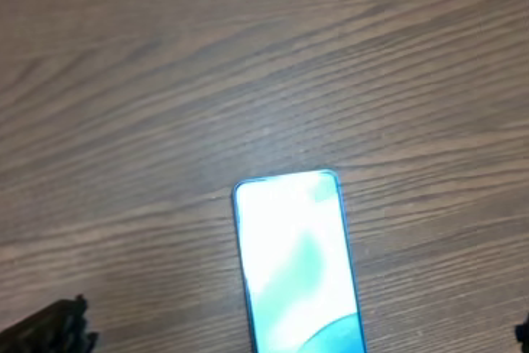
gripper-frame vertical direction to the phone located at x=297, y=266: down
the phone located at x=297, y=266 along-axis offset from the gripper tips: 0.19 m
